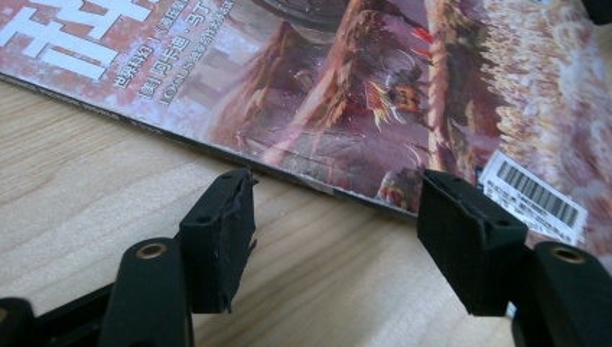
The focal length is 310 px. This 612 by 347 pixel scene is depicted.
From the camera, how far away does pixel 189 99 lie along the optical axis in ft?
0.395

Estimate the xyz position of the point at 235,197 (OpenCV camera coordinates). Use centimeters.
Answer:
(-1.8, 0.6, 8.2)

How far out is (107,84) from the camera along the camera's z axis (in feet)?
0.398

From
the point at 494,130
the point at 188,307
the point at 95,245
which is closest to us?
the point at 188,307

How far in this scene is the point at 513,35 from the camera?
0.519 ft

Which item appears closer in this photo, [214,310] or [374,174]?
[214,310]

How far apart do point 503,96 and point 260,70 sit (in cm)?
10.8

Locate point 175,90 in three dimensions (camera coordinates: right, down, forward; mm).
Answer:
(-51, -32, 121)

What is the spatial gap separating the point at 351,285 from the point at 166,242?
0.070m

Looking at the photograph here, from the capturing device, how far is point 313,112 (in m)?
0.123

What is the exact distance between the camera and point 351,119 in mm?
123

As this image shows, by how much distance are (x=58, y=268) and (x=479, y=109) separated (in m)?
0.169

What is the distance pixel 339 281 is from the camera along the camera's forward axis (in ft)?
0.368

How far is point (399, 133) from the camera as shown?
0.406 ft

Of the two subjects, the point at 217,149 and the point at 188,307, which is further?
the point at 217,149

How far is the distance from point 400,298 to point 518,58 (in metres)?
0.129

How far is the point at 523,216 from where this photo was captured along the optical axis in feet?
0.346

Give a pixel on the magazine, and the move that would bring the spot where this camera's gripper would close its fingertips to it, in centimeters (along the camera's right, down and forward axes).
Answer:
(347, 87), offset (0.7, -4.2, 1.6)
